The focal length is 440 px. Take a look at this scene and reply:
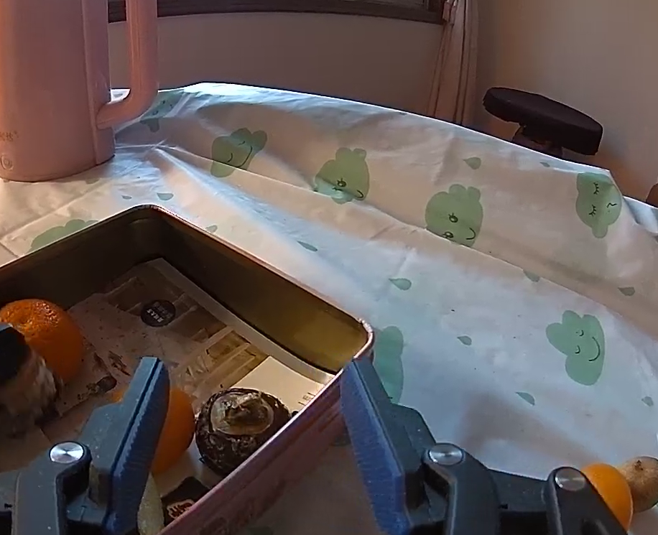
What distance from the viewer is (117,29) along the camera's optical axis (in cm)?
92.3

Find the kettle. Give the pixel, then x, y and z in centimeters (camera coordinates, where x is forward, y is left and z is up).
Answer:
[61, 61], at (29.0, 21.8, 17.5)

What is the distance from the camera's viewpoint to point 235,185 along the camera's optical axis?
13.30 inches

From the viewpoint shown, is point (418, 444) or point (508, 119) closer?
point (418, 444)

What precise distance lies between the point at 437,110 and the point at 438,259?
212.3cm

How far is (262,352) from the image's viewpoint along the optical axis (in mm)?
208

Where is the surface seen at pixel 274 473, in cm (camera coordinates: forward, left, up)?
(12.9, 1.5, -6.6)

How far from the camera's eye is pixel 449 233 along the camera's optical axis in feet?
1.06

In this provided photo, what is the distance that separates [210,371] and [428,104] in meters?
2.29

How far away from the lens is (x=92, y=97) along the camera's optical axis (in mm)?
329

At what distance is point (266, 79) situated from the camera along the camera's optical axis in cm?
138.0

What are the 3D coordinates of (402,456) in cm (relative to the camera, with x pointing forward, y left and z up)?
(8.1, -1.6, -3.7)

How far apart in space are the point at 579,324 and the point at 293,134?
268mm

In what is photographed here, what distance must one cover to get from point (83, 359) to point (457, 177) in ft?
0.93

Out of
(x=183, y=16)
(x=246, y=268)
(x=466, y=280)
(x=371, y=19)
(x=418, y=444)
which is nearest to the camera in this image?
(x=418, y=444)

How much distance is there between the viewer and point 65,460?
6.6 cm

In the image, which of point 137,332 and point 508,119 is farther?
point 508,119

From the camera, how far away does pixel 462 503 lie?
0.221 ft
